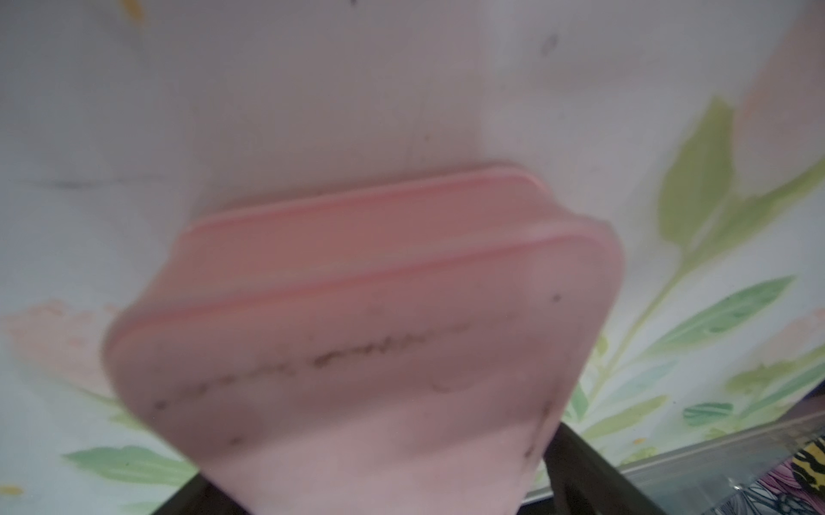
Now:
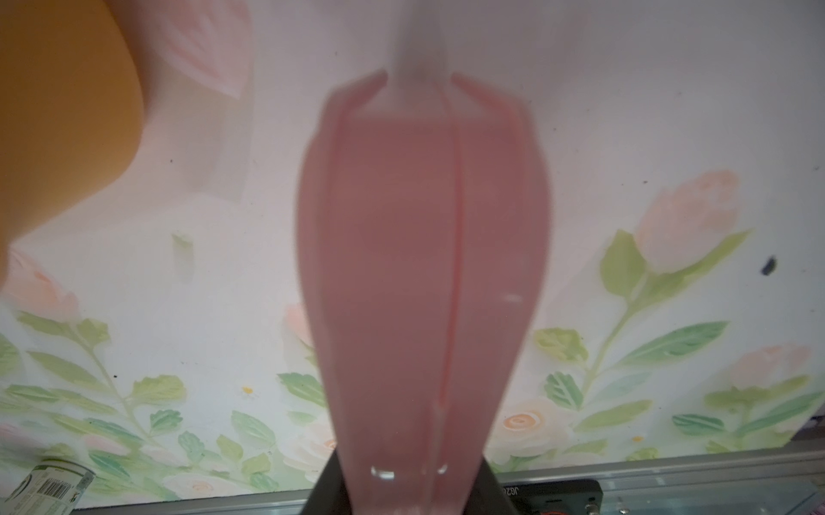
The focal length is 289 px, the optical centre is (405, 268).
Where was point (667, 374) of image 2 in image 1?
[696, 360]
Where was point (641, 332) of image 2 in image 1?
[686, 303]
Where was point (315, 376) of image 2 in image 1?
[152, 448]
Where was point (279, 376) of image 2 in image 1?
[67, 458]
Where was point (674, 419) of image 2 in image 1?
[685, 411]
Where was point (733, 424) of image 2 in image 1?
[742, 406]
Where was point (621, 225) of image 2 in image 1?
[724, 87]
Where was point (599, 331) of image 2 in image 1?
[632, 307]
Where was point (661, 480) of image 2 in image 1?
[650, 476]
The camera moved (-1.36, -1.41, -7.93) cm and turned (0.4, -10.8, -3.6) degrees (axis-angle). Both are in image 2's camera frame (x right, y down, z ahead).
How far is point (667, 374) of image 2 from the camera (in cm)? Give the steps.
In image 1: (696, 360)
Lens distortion: small
Without the rotation = (696, 360) rotated by (-0.4, 10.8, 3.6) degrees = (825, 411)
Parallax in x = 825 - 667 = 158 px
Pixels from centre = 825 - 405 = 420 px
Depth = (focal length * move right - pixels from centre * move ahead) / parallax = (289 * (-1.36) - 420 * (-7.93)) / 158 = (-393.04 - (-3330.6)) / 158 = 2937.56 / 158 = 18.6 cm
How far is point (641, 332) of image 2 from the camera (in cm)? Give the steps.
In image 1: (686, 303)
Lens distortion: small
Without the rotation = (686, 303) rotated by (-0.4, 10.8, 3.6) degrees = (814, 338)
Parallax in x = 814 - 641 = 173 px
Pixels from centre = 814 - 405 = 409 px
Depth = (focal length * move right - pixels from centre * move ahead) / parallax = (289 * (-1.36) - 409 * (-7.93)) / 173 = (-393.04 - (-3243.37)) / 173 = 2850.33 / 173 = 16.5 cm
